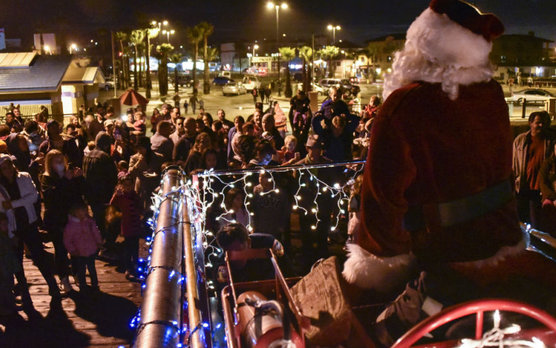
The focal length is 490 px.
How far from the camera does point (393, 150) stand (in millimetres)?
2065

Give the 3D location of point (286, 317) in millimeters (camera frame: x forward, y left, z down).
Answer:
(1678, -30, 494)

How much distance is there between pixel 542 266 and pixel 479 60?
110 centimetres

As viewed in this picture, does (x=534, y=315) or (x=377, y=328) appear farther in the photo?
(x=377, y=328)

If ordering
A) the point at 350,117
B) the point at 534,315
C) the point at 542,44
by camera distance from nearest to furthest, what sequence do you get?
the point at 534,315, the point at 350,117, the point at 542,44

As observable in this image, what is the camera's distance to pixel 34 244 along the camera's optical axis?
5.70m

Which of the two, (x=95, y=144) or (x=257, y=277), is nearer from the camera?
(x=257, y=277)

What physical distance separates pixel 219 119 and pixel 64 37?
53.1 meters

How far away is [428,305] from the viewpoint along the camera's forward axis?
2.08m

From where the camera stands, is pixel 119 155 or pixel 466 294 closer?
pixel 466 294

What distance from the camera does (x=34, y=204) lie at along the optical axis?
6.23 meters

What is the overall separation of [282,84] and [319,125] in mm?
47595

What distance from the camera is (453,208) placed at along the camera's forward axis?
212 centimetres

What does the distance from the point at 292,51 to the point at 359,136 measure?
185 feet

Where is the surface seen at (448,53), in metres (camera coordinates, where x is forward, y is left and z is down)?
(2.15, -0.76, -0.54)

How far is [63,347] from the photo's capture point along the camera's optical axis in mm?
4865

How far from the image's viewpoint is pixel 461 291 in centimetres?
214

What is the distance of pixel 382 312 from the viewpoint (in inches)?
94.3

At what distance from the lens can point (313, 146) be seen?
6434 mm

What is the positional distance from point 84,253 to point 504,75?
215 ft

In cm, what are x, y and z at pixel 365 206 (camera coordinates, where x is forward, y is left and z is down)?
(214, -39, 14)

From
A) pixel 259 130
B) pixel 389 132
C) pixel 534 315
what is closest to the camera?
pixel 534 315

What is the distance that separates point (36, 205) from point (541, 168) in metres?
6.85
